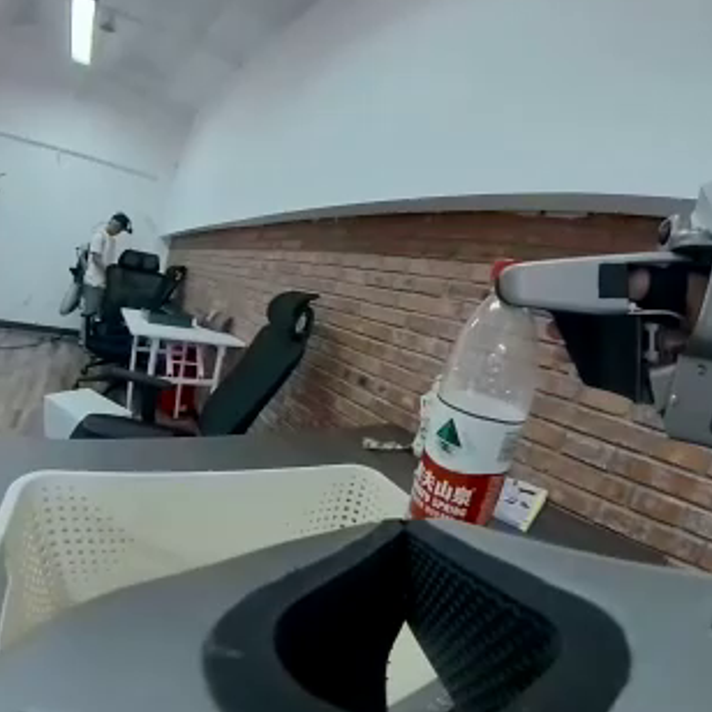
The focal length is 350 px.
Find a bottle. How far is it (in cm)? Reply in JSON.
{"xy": [488, 384], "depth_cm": 22.2}
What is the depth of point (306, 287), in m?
1.53
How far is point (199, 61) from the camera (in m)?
2.66
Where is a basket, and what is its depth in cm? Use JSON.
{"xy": [123, 537], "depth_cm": 25.3}
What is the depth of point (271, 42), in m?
2.19
